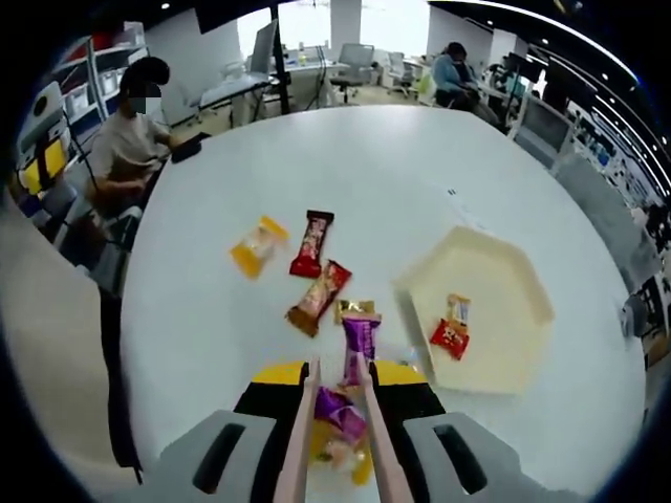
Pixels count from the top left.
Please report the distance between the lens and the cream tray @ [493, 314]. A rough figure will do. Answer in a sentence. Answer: The distance from the camera to the cream tray @ [493, 314] is 0.21 m.
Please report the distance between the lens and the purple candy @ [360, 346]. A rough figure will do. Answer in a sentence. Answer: The distance from the camera to the purple candy @ [360, 346] is 0.19 m.
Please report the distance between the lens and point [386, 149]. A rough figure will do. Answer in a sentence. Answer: The distance from the camera to point [386, 149] is 0.42 m.
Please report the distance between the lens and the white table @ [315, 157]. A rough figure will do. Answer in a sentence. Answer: The distance from the camera to the white table @ [315, 157] is 0.40 m.
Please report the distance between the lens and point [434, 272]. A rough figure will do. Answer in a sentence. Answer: The distance from the camera to point [434, 272] is 0.25 m.
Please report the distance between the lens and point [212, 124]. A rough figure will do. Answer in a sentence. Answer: The distance from the camera to point [212, 124] is 2.54 m.
